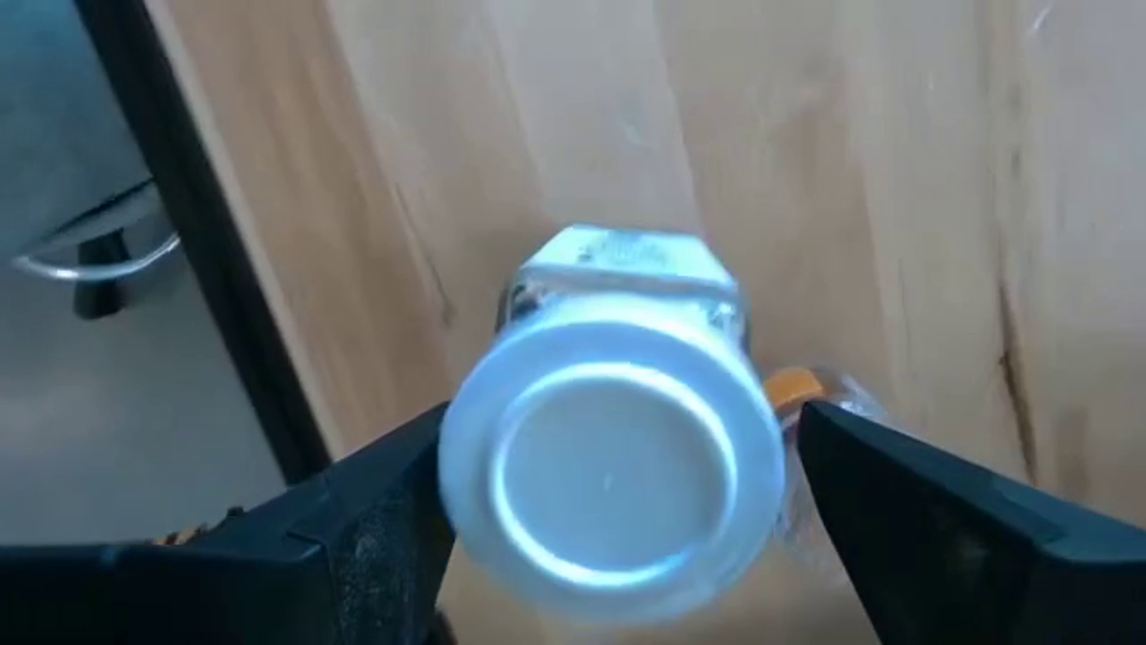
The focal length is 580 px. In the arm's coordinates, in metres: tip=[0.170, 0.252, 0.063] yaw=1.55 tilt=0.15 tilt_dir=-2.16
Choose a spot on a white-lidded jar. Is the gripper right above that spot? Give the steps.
White-lidded jar: pixel (609, 455)
Where the gripper would land: (640, 425)
Gap right in the image ≈ -0.003 m
Gap up in the image ≈ 0.010 m (measured in the arm's xy plane; from this camera angle, the point appears below the landing spot)
Image right, in the arm's axes = (cos(yaw), sin(yaw)) = (cos(1.55), sin(1.55)) = (0.021, 1.000)
Image up, in the arm's axes = (-sin(yaw), cos(yaw)) = (-1.000, 0.021)
Move = gap right · image right + gap up · image up = -0.003 · (0.021, 1.000) + 0.010 · (-1.000, 0.021) = (-0.010, -0.003) m
Target = tip + move = (0.170, 0.252) + (-0.010, -0.003) = (0.160, 0.249) m
Distance to move = √((-0.010)² + (-0.003)²) = 0.010 m
Lined up (within 0.02 m)? 0.010 < 0.02, so yes
